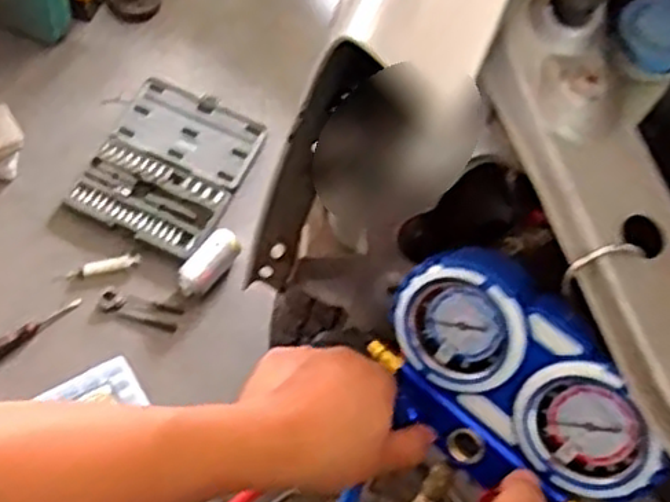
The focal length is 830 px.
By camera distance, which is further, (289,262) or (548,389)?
(289,262)

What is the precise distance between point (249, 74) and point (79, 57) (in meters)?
0.406

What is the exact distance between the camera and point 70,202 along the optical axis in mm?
1663

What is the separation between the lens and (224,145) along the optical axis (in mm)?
1786

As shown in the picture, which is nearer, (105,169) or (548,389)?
(548,389)

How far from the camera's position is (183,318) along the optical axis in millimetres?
1600

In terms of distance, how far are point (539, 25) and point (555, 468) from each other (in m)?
0.250

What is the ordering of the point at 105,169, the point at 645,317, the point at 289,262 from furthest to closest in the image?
the point at 105,169, the point at 289,262, the point at 645,317

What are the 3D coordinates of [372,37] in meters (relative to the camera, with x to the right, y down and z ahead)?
(0.019, -0.125, 0.503)

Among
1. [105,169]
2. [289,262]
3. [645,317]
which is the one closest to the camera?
[645,317]

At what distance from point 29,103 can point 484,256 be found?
60.08 inches

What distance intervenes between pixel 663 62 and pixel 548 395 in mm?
205

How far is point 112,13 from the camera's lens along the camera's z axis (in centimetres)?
200.6

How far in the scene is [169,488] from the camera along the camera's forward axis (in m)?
0.387

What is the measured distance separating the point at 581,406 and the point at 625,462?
0.036 m

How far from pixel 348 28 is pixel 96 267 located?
47.67 inches

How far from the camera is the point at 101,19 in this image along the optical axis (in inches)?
78.02

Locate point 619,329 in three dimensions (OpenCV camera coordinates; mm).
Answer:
(143, 41, 455)

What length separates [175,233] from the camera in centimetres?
168.0

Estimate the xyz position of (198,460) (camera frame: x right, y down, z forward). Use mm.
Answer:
(-66, 100, 390)

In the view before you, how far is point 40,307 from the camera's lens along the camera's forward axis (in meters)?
1.563

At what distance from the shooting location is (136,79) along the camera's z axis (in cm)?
189.2
